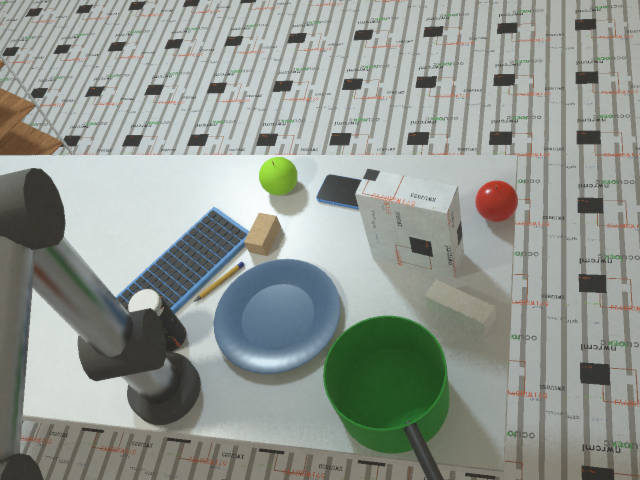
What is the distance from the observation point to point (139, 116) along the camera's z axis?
112.34 inches

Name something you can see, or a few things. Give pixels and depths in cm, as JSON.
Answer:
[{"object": "pen", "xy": [220, 281], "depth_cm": 146.1}, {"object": "pot", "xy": [390, 386], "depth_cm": 126.0}]

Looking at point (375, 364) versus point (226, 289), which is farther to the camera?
point (226, 289)

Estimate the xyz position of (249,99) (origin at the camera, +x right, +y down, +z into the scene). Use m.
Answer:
(-0.271, -0.540, 2.775)

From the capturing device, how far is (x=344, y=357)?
1.25 metres

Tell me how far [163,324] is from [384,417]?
1.427 ft

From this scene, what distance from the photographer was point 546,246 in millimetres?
2131

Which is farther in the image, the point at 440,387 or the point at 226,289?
the point at 226,289

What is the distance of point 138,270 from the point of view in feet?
5.03

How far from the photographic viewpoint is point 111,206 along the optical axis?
166.0cm

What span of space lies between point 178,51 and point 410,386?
2206 millimetres

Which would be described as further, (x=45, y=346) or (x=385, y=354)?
(x=45, y=346)

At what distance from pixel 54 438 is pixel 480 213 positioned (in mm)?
1446

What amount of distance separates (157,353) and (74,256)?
0.26m

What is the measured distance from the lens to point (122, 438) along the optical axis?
6.767 ft

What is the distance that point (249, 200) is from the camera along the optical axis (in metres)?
1.58

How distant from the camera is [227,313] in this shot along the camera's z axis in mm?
1410

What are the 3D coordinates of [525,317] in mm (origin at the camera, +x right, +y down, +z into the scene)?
(574, 216, 2015)
